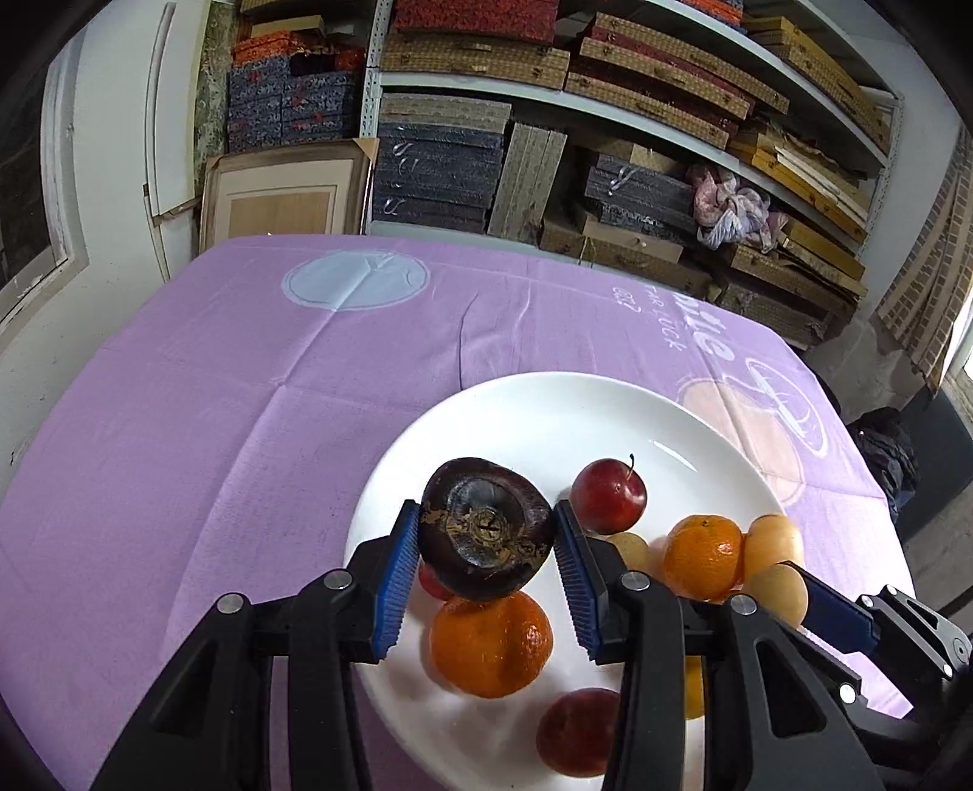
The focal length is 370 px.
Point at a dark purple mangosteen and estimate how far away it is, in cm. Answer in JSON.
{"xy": [483, 528], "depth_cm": 10.9}
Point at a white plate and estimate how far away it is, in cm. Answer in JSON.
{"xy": [548, 403], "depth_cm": 23.5}
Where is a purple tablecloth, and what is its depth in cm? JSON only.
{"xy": [213, 426], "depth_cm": 20.7}
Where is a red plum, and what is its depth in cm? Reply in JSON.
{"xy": [609, 494], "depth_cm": 17.2}
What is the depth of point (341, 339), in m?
0.291
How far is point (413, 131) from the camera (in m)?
0.881
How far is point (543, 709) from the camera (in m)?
0.126
